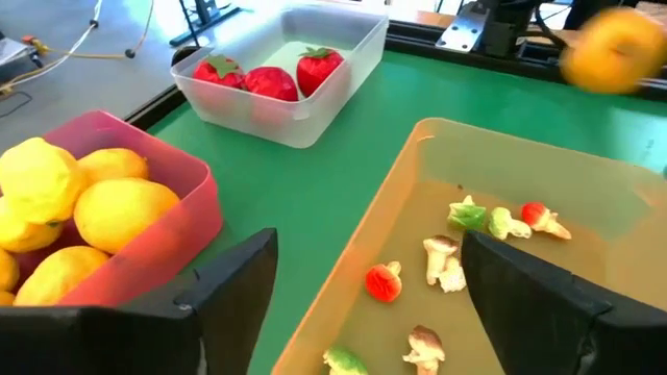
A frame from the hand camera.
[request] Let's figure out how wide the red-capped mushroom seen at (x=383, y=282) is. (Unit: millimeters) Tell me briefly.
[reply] Just about 25mm.
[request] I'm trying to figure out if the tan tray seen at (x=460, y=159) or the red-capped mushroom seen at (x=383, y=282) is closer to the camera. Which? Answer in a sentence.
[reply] The nearer one is the red-capped mushroom.
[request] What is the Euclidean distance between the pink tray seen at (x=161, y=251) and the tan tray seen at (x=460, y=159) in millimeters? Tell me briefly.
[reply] roughly 264mm
